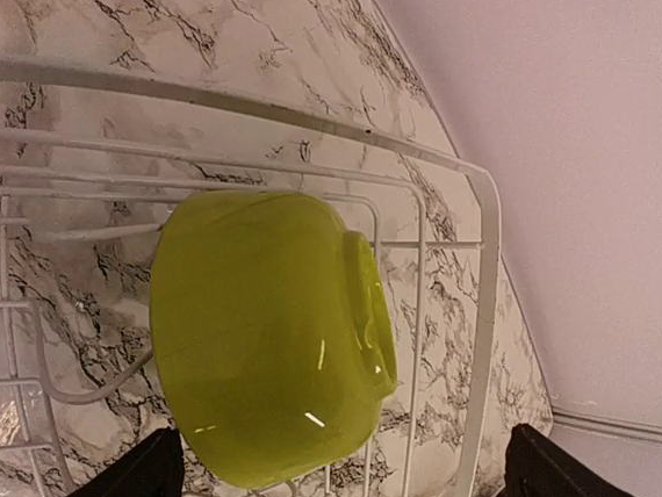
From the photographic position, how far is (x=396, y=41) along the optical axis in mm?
302

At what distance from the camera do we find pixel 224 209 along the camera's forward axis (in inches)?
4.51

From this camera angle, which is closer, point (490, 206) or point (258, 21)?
point (490, 206)

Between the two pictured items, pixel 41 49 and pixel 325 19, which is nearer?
pixel 41 49

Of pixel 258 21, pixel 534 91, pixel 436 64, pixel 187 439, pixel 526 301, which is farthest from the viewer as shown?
pixel 526 301

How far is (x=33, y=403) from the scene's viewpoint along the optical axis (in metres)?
0.136

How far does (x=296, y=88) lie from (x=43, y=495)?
27.5 centimetres

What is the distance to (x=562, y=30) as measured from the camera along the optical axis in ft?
0.781

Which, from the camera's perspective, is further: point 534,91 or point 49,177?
point 534,91

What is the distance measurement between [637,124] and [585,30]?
0.312 ft

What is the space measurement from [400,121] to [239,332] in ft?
0.849

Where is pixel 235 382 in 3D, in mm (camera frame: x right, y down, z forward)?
(-24, 33, 92)

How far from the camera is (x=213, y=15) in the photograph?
191mm

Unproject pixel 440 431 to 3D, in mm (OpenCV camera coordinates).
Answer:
(115, 193, 372)

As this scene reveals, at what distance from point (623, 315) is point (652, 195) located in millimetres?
219

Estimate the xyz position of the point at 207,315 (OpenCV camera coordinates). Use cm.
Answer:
(-3.1, 1.7, 9.4)

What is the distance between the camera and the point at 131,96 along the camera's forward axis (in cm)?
16.6

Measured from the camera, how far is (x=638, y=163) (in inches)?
10.96

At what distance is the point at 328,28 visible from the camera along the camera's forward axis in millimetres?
251

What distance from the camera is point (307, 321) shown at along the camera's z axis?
0.096m

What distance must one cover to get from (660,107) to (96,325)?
16.39 inches

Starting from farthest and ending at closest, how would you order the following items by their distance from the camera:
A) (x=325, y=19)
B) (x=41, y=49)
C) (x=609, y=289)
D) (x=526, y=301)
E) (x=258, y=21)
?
(x=526, y=301), (x=609, y=289), (x=325, y=19), (x=258, y=21), (x=41, y=49)

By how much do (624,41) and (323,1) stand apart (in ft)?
0.762
